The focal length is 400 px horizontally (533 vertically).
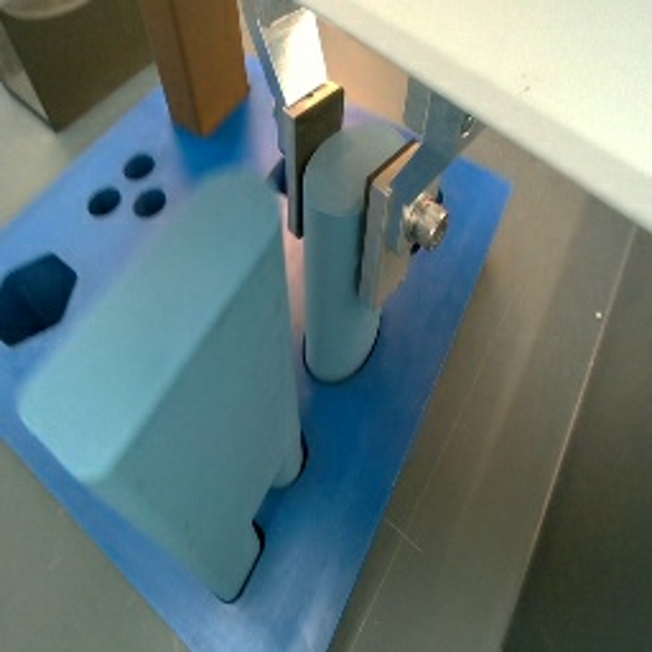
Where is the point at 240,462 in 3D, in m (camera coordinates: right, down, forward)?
(-0.019, 0.025, 0.099)

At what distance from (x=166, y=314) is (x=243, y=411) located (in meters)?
0.028

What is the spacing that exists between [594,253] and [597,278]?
1.8 centimetres

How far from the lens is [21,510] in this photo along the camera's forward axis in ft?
0.660

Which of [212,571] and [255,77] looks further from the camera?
[255,77]

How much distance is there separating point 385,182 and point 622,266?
0.246 metres

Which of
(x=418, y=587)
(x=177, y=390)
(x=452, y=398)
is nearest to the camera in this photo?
(x=177, y=390)

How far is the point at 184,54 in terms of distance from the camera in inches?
8.43

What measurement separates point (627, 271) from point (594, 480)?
0.138 m

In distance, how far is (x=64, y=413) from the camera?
60mm

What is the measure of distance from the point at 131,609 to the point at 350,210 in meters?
0.169

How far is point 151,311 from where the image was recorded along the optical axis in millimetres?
68

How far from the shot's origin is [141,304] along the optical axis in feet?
0.225

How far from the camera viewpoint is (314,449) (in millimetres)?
164

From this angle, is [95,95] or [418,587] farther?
[95,95]

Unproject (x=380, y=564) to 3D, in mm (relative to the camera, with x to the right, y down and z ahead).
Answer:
(30, 85, 191)

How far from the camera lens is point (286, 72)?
123 mm

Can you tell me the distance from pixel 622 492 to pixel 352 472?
0.374 ft

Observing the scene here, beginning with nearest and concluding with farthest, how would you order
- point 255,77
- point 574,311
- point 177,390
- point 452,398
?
point 177,390, point 452,398, point 574,311, point 255,77

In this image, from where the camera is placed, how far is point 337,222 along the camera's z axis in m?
0.124

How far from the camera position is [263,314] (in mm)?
83

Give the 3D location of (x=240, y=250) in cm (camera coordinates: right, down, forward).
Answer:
(-1.4, -1.1, 7.4)
